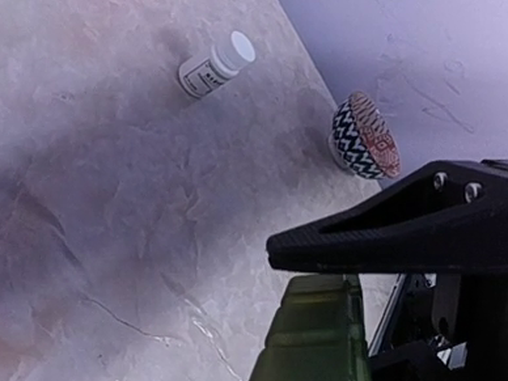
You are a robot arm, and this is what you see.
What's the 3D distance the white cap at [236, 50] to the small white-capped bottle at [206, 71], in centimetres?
Around 3.0 centimetres.
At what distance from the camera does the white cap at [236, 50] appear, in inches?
About 13.3 inches.
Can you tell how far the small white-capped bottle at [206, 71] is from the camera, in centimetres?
I'd estimate 35.0 centimetres.
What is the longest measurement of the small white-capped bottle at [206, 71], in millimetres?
I make the small white-capped bottle at [206, 71] about 66 millimetres.
